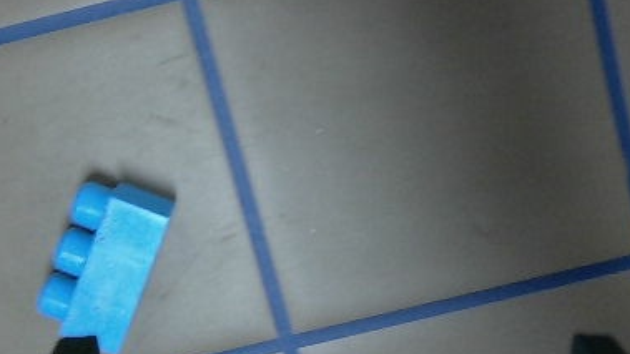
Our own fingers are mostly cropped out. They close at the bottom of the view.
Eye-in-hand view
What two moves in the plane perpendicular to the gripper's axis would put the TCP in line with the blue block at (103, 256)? Left: 11.9 cm, down: 8.5 cm.
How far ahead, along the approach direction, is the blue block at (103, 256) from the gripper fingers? 28.8 cm.
